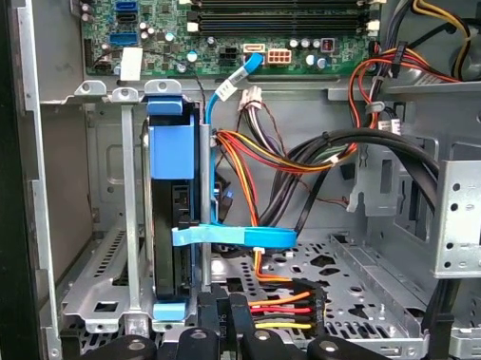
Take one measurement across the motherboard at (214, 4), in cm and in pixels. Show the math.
True size ≈ 23.9 cm
Edges: (78, 4), (379, 4)
Apparent size = 379 - 78 = 301 px
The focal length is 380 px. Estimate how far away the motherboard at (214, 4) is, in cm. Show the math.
Depth = focal length × true size / apparent size = 380 × 23.9 / 301 = 30.2 cm
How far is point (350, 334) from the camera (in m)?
0.21
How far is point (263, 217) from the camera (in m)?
0.28
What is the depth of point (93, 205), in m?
0.34
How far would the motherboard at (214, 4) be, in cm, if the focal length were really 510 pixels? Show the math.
Depth = focal length × true size / apparent size = 510 × 23.9 / 301 = 40.5 cm
